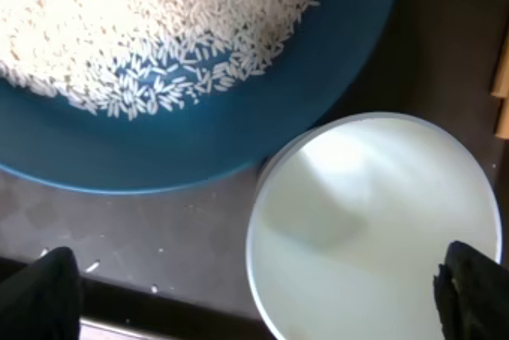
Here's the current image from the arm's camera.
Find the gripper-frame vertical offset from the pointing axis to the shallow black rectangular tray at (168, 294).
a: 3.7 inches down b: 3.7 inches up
a: 3.7 inches down
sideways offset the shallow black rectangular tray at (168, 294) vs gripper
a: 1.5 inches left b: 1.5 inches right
a: 1.5 inches left
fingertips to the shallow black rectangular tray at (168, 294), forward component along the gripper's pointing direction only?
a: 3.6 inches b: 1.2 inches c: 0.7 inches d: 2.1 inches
a: 3.6 inches
